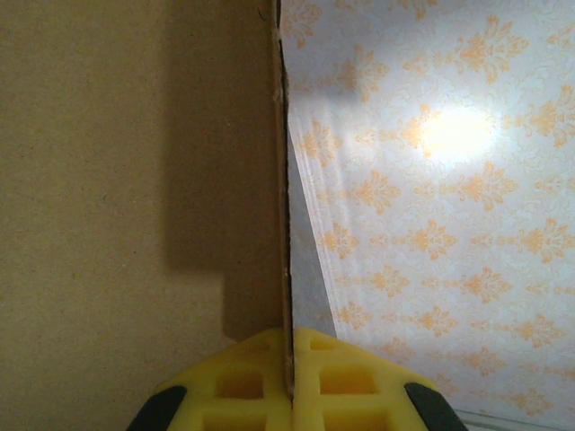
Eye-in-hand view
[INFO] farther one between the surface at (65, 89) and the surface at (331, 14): The surface at (331, 14).
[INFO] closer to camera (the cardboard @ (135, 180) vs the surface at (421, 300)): The cardboard @ (135, 180).
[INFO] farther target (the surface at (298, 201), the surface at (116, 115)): The surface at (298, 201).
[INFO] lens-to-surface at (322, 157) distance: 17 in.
